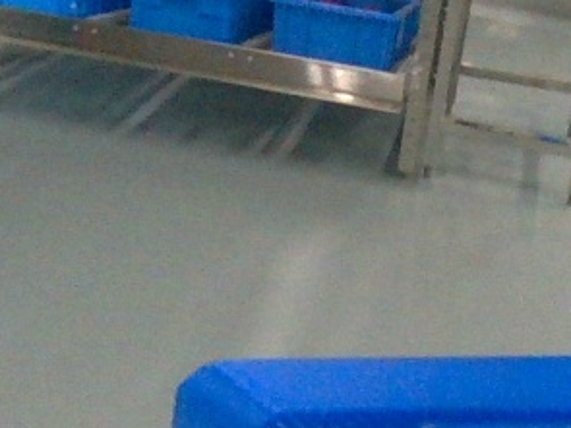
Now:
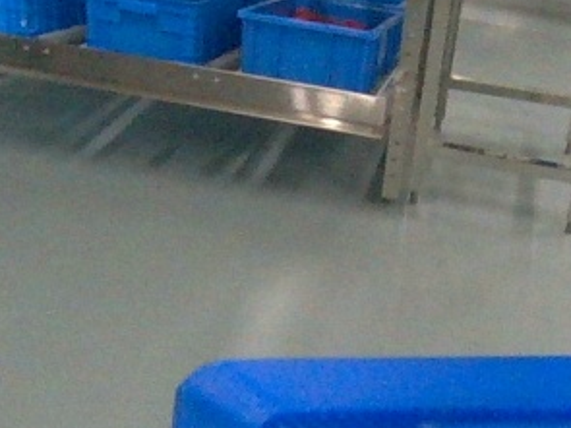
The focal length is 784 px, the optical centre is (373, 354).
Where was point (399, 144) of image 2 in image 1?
[415, 121]
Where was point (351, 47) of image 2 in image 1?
[374, 29]
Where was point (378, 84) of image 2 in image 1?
[397, 63]
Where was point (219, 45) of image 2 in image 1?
[251, 28]
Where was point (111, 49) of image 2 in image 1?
[152, 30]
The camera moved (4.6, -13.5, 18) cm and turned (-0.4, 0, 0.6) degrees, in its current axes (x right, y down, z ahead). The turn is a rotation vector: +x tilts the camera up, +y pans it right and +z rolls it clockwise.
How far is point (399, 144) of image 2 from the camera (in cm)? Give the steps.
Same point in image 1: (415, 121)
Lens distortion: small
Corrected for the turn = (415, 121) rotated by (0.4, 0, -0.6) degrees = (413, 115)
Shift in y = 115 - 144 = -29 px
Pixels from centre = 115 - 354 = -239 px
Depth = (focal length * move down - pixels from centre * move ahead) / shift = (784 * (-13.5) - (-239) * 18) / (-29) = (-10584 - (-4302)) / (-29) = -6282 / (-29) = 216.6 cm
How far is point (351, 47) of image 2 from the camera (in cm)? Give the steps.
Same point in image 1: (374, 29)
Lens distortion: small
Corrected for the turn = (374, 29) rotated by (0.4, 0, -0.6) degrees = (371, 23)
Shift in y = 23 - 47 = -24 px
Pixels from centre = 23 - 354 = -331 px
Depth = (focal length * move down - pixels from centre * move ahead) / shift = (784 * (-13.5) - (-331) * 18) / (-24) = (-10584 - (-5958)) / (-24) = -4626 / (-24) = 192.8 cm
